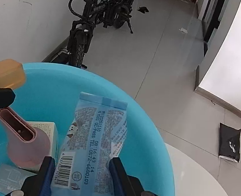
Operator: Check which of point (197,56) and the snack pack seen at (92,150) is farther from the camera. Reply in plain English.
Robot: In terms of distance to the camera, between point (197,56) and the snack pack seen at (92,150) the larger belongs to point (197,56).
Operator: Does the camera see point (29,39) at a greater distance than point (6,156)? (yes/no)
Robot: yes
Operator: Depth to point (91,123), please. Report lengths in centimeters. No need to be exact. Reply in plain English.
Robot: The range from the camera to point (91,123) is 12 cm.
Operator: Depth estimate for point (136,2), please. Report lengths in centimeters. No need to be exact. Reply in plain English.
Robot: The depth of point (136,2) is 248 cm.
